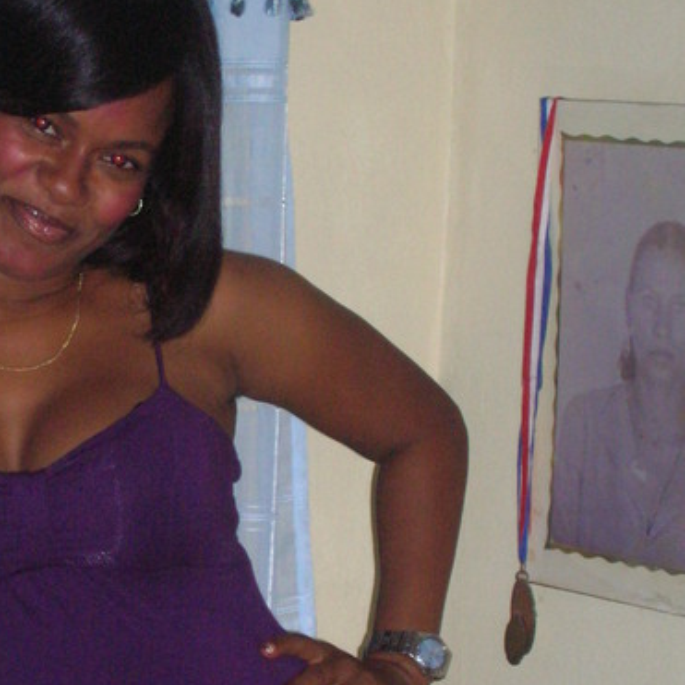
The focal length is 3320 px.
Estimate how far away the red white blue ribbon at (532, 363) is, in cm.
277.0
